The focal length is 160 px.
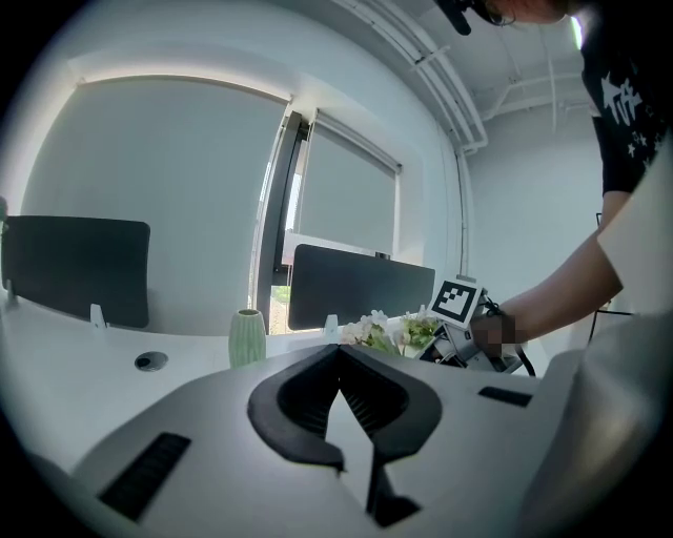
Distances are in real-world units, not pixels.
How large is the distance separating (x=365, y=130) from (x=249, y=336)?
3.515 feet

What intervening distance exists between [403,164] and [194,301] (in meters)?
1.396

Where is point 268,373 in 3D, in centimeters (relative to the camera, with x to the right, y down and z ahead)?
(-3.3, 5.2, 6.7)

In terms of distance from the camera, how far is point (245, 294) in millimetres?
497

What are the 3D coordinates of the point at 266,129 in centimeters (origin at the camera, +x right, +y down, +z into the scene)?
(-27.7, -55.5, 48.3)

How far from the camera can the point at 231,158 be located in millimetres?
432

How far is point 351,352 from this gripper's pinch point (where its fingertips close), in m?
0.017

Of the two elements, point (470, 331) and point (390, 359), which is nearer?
point (390, 359)

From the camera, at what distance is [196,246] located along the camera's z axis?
401 mm

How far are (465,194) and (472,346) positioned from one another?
205.8 centimetres

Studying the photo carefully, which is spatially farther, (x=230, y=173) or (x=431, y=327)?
(x=230, y=173)

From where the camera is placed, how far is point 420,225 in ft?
2.900

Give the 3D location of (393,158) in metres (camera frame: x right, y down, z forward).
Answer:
(0.402, -0.767, 0.936)

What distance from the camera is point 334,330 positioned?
1.518 ft

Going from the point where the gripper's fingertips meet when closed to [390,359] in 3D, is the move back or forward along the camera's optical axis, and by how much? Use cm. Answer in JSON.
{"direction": "back", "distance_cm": 2.9}

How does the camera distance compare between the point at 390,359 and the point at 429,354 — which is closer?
the point at 390,359

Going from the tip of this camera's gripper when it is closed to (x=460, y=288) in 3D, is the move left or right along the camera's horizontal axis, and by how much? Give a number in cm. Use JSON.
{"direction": "right", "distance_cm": 17.1}

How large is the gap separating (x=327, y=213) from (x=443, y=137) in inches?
69.39

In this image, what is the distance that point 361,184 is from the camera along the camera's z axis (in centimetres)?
82.7

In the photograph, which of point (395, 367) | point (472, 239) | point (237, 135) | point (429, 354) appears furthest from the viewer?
point (472, 239)

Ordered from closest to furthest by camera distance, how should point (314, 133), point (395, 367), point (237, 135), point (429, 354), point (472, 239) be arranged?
point (395, 367), point (429, 354), point (237, 135), point (314, 133), point (472, 239)

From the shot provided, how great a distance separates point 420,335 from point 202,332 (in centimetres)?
67.1

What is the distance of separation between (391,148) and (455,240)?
3.436ft

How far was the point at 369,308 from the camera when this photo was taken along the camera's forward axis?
54.5 cm

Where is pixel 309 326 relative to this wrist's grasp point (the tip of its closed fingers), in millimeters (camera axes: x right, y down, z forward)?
(-81, 110, 317)

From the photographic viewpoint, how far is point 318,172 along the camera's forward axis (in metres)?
0.675

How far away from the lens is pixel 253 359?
0.188m
